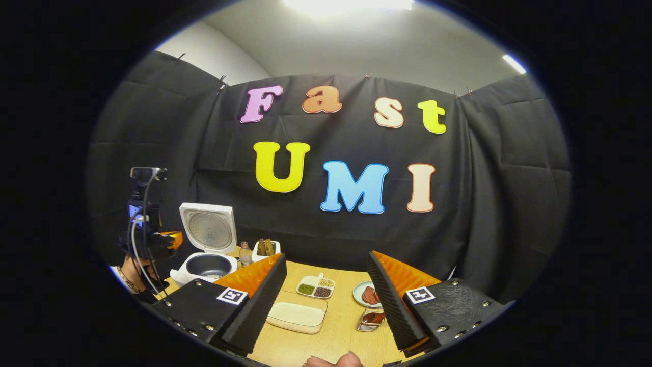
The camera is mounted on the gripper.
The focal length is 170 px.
whether the spot at [358, 289] is farther from the viewer than the spot at [438, 169]
No.
Is the spot at [314, 195] in front of the spot at [365, 286], as seen from the camera?
No.
What's farther from the viewpoint: the spot at [215, 244] or the spot at [277, 107]? Tell me briefly.
The spot at [277, 107] is the more distant one.
The spot at [292, 197] — depth? A rough figure will do. Tell me briefly.
About 90 centimeters.
How far off is the spot at [277, 107] from the spot at [314, 195]? A rough figure will do. Tell me briefly.
approx 68 centimeters
how far away is the spot at [215, 244] from the spot at [438, 169]
A rough figure will do. Tell me briefly.
Roughly 120 centimeters in a straight line.
